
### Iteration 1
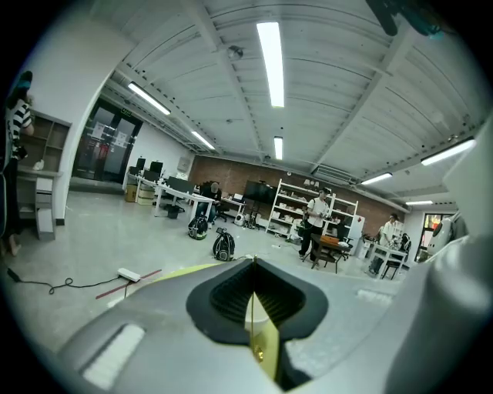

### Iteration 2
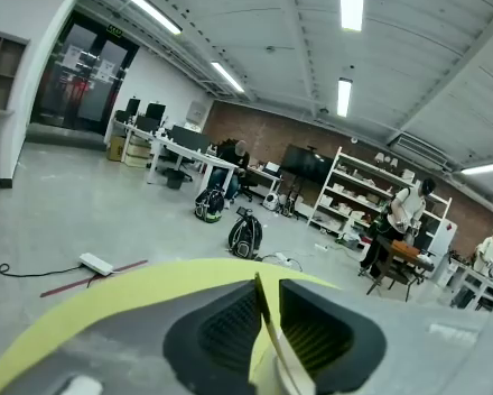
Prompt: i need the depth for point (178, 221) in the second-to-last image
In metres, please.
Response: Roughly 2.44 m.

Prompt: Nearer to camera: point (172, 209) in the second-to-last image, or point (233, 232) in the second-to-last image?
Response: Point (172, 209) in the second-to-last image is closer to the camera.

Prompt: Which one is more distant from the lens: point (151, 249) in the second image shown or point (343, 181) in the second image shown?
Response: Point (343, 181) in the second image shown, I'd say.

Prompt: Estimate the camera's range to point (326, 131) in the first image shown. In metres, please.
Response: Depth: 1.95 m.

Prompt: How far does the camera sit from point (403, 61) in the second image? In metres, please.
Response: Roughly 1.15 m from the viewpoint.

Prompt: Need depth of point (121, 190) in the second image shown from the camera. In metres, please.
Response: Depth: 1.95 m.

